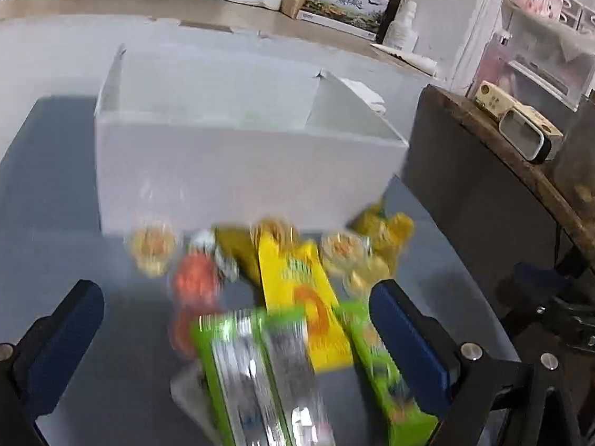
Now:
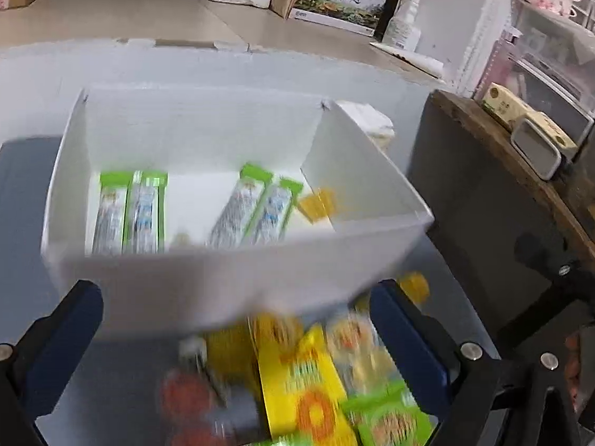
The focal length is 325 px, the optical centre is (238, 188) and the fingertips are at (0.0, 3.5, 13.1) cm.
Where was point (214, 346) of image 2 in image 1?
[221, 233]
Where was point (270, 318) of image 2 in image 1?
[270, 223]
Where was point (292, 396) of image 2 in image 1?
[288, 283]
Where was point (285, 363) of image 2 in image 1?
[283, 254]
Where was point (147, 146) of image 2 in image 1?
[172, 96]
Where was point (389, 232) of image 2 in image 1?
[373, 145]
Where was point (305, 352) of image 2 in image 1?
[301, 255]
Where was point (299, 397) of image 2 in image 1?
[294, 287]
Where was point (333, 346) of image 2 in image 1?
[326, 255]
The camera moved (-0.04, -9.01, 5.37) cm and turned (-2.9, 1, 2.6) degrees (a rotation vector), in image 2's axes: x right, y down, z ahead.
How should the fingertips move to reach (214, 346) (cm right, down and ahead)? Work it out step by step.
Same point in image 1: (221, 233)
Lens distortion: too large to triangulate
Estimated depth ~ 22.0 cm
Right of the camera ~ -1.7 cm
Down from the camera ~ 11.7 cm
From the fingertips = (right, down, depth) - fingertips = (-1.7, 11.7, 22.0) - (0.0, 3.5, 13.1) = (-1.7, 8.2, 8.9) cm
Would closing now pinch that exact spot? no
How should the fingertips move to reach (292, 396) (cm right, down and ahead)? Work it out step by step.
Same point in image 1: (288, 283)
Lens distortion: too large to triangulate
Estimated depth ~ 19.8 cm
Right of the camera ~ 3.9 cm
Down from the camera ~ 15.1 cm
From the fingertips = (right, down, depth) - fingertips = (3.9, 15.1, 19.8) - (0.0, 3.5, 13.1) = (3.9, 11.6, 6.7) cm
Would closing now pinch that exact spot? no
